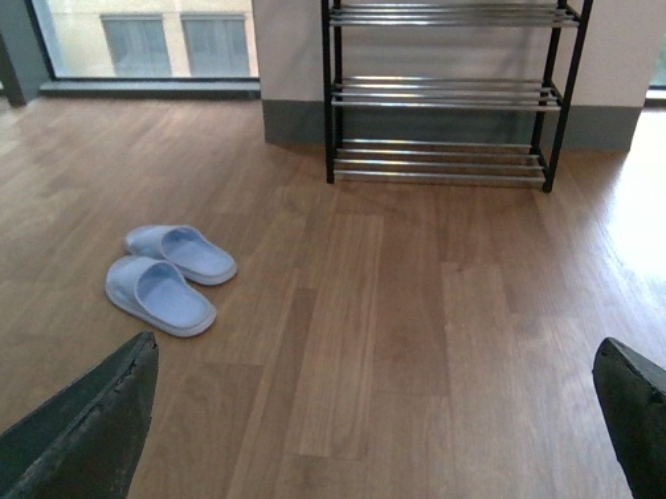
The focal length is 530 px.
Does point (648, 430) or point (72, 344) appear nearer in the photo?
point (648, 430)

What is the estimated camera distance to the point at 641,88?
1226 millimetres

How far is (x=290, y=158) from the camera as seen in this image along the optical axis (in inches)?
55.29

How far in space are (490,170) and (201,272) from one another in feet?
2.500

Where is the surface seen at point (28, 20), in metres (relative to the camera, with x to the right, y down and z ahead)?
(-1.014, -0.763, 1.716)

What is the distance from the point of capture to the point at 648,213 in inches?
44.75

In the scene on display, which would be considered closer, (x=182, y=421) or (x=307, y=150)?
(x=182, y=421)

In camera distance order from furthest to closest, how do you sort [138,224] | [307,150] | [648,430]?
1. [307,150]
2. [138,224]
3. [648,430]

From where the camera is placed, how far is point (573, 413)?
712 mm

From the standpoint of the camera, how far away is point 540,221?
1.120 metres

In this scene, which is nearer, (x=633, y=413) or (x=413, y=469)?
(x=633, y=413)

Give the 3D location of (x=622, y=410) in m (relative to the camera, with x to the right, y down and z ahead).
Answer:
(0.049, 0.027, 0.089)

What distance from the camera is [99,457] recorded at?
3.11 inches

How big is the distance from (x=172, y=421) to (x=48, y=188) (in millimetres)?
834

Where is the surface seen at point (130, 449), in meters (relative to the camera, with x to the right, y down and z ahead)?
(-0.034, 0.033, 0.088)

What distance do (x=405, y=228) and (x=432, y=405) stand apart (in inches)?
17.85

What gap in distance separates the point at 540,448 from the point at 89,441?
2.307 feet

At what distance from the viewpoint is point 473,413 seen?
718 millimetres

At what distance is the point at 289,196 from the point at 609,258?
0.684 meters

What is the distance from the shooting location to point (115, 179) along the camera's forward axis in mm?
1314

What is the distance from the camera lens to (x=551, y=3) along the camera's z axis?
1143 millimetres

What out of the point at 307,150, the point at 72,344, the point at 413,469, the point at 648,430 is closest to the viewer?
the point at 648,430

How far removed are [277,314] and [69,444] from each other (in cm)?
82.7
